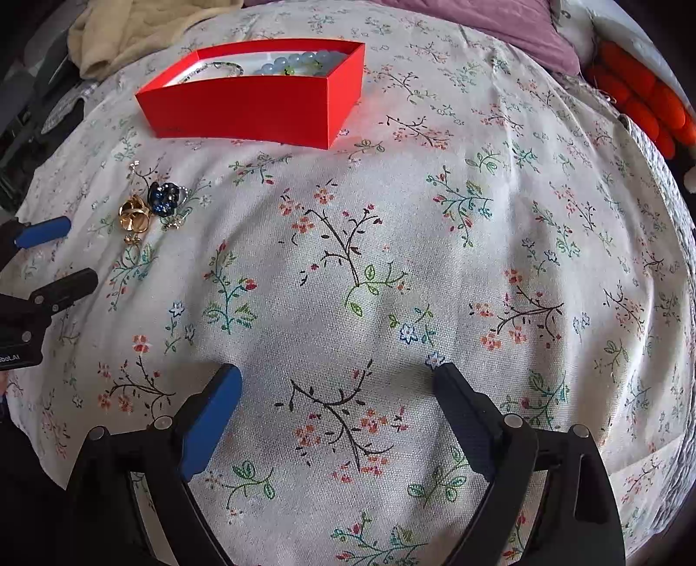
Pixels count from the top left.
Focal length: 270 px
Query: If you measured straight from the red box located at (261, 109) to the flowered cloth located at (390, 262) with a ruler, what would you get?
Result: roughly 13.3 cm
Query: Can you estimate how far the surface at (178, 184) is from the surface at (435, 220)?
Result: roughly 17.4 cm
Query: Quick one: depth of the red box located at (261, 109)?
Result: roughly 14.3 cm
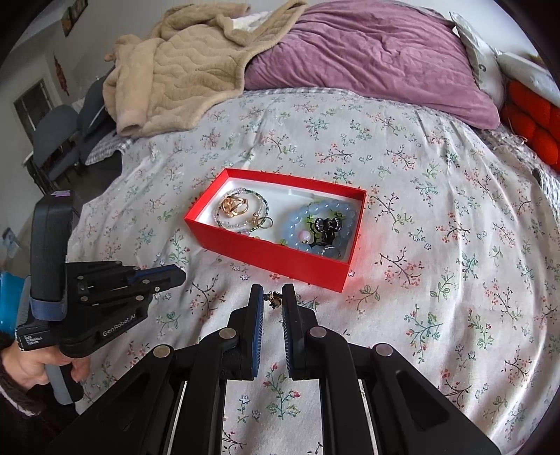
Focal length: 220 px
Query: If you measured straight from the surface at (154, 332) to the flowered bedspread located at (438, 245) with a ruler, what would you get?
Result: roughly 35.0 cm
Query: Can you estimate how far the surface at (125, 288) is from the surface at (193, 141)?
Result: roughly 41.5 cm
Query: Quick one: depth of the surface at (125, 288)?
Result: roughly 14.6 cm
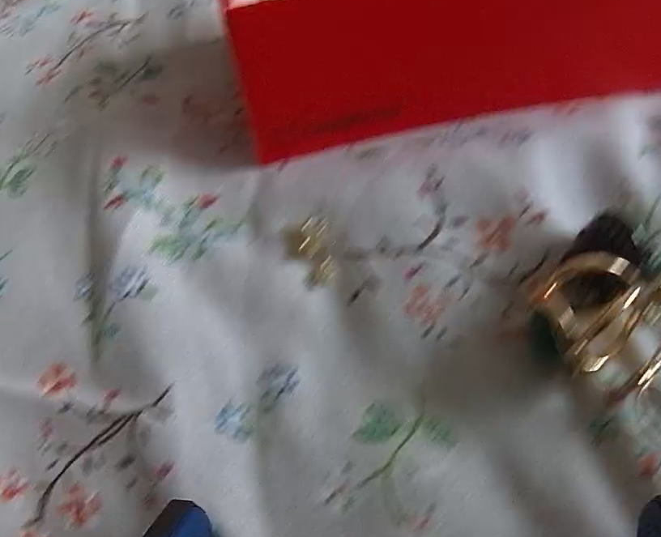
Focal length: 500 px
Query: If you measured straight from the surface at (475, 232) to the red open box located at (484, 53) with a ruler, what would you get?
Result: roughly 6.0 cm
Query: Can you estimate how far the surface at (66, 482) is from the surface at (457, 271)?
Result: roughly 11.4 cm
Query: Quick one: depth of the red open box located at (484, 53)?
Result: roughly 17.3 cm
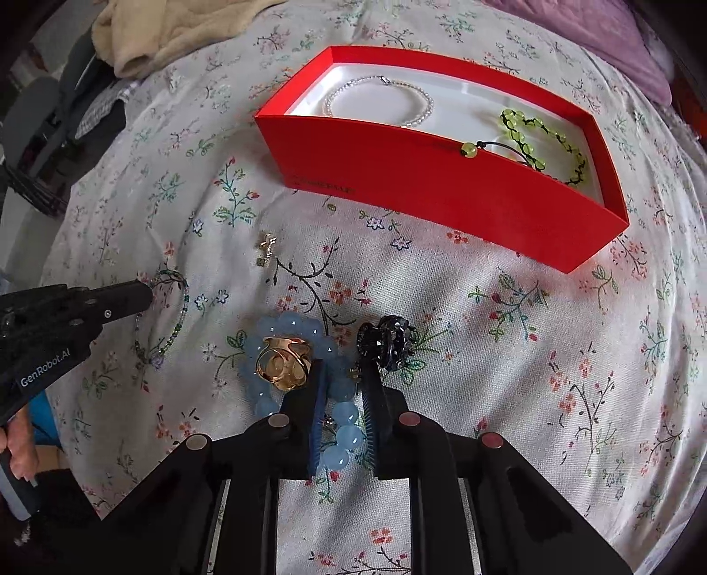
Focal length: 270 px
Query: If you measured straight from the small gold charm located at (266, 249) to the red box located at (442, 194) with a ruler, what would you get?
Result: roughly 9.6 cm
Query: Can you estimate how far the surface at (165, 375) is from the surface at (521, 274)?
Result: roughly 20.6 cm
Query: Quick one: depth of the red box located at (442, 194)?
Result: roughly 11.3 cm
